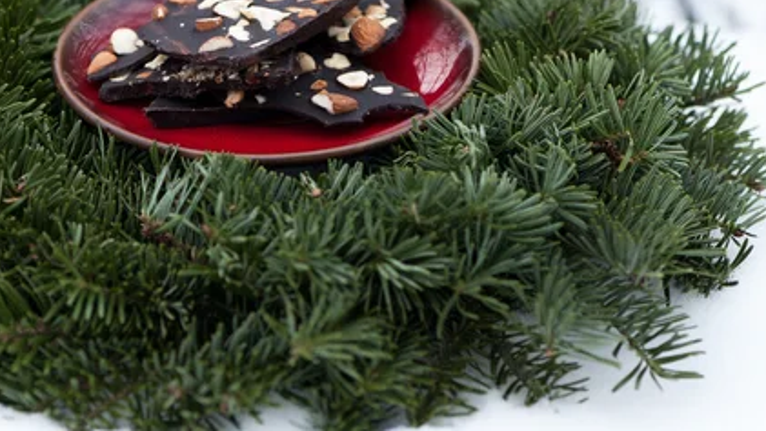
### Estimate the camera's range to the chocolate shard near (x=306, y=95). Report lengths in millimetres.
895 millimetres

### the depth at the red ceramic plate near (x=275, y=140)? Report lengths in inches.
34.8 inches

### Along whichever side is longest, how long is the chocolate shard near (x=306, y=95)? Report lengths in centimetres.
13.1 centimetres

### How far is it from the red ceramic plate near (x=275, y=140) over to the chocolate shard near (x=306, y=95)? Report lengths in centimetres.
2.8 centimetres

